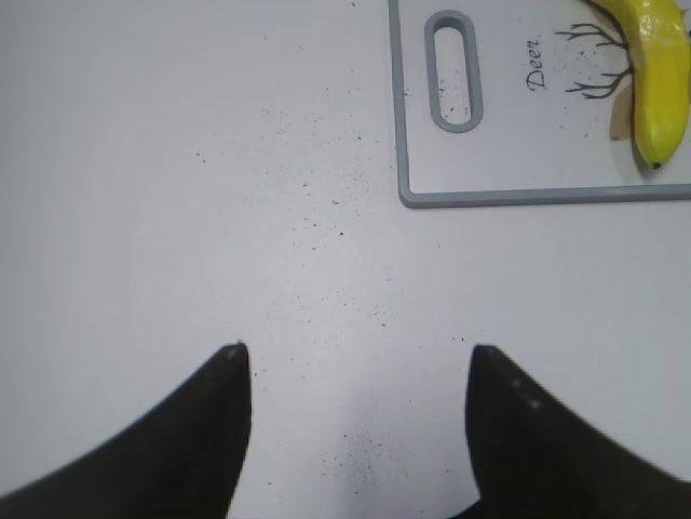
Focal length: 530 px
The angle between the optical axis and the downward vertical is 15 degrees.
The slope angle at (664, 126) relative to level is 7 degrees.
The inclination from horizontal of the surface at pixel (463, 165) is 0 degrees.
